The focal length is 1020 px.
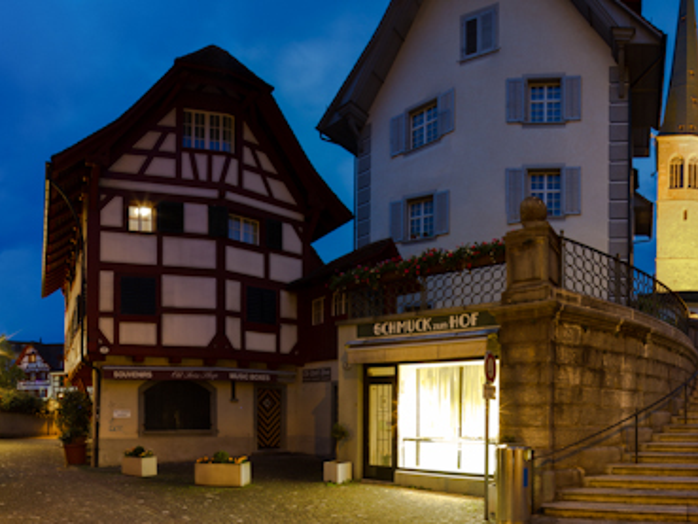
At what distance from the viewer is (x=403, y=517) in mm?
12761

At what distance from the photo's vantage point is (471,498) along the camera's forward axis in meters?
14.7

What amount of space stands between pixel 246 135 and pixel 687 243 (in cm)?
4095

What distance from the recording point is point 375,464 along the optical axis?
16992 millimetres

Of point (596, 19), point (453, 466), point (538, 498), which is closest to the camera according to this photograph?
point (538, 498)

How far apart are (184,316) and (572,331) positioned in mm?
11973

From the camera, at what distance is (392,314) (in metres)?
16.5

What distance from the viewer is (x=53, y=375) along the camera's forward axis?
54.8 metres

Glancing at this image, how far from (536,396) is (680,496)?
2245mm

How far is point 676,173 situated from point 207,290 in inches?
1716

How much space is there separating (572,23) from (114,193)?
416 inches

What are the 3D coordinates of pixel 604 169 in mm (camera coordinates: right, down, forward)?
(5380, -1959, 20943)

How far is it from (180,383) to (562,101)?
10.7 metres

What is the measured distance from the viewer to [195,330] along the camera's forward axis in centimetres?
2340

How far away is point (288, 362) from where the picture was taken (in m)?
24.8

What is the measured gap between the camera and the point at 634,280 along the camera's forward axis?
1562 cm

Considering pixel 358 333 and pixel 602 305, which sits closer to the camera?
pixel 602 305

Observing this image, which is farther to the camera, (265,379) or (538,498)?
(265,379)

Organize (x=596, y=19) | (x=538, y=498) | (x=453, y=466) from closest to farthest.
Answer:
1. (x=538, y=498)
2. (x=453, y=466)
3. (x=596, y=19)

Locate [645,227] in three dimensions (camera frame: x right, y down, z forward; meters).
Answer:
(9.65, -1.12, 32.12)

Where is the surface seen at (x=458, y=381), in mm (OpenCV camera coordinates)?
(1726, 1840, 15747)

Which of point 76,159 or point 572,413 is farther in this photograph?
point 76,159

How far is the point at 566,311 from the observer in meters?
13.1
